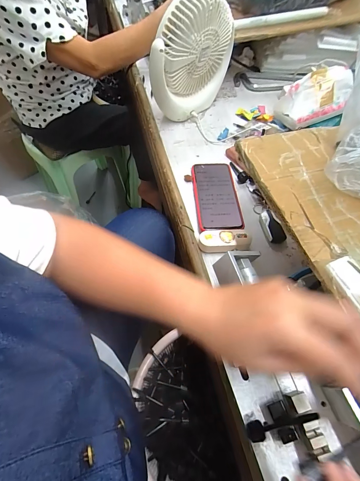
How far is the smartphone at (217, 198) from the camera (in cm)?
47.4
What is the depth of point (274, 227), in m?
0.445
